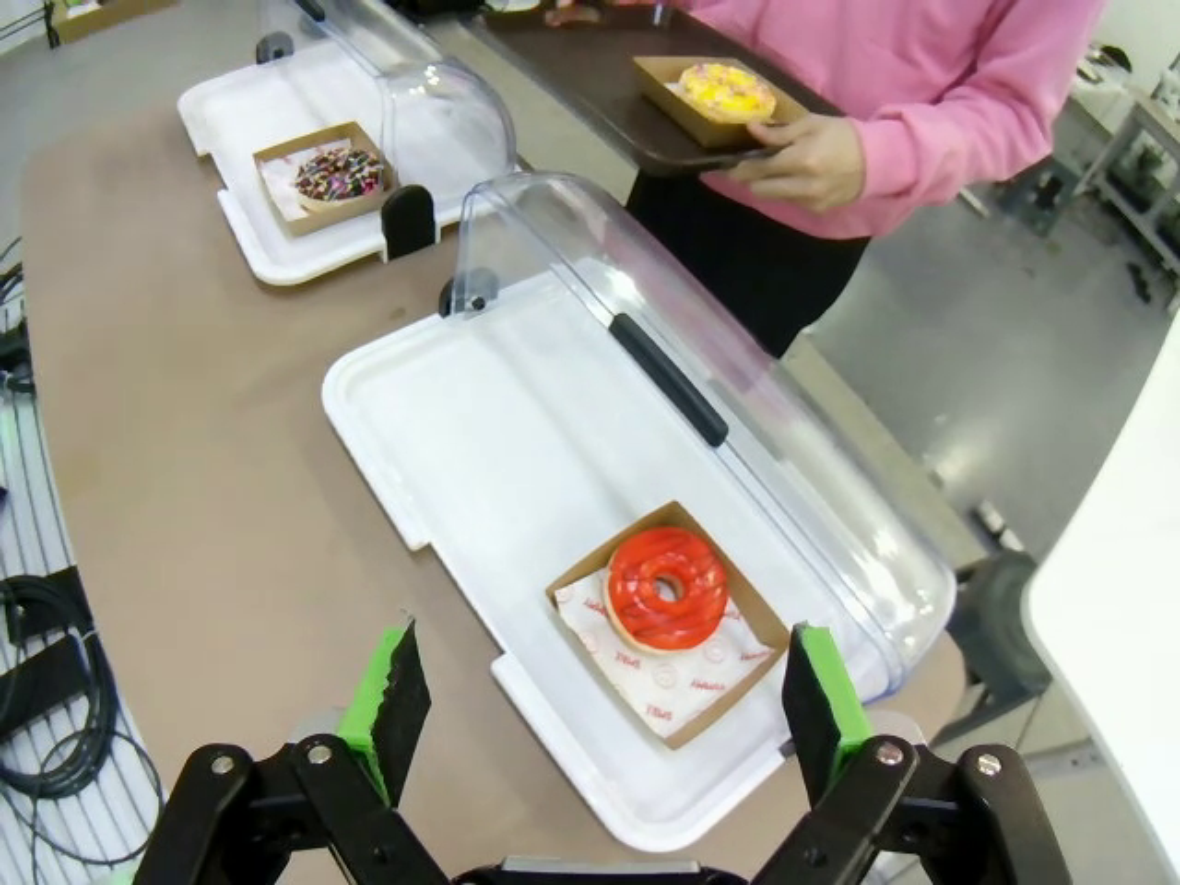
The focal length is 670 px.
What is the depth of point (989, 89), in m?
0.486
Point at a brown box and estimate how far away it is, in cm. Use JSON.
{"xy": [760, 616], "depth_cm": 48.4}
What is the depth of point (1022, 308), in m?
2.415
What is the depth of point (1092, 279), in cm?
275.3
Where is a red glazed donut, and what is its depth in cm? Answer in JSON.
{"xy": [670, 554], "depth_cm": 48.0}
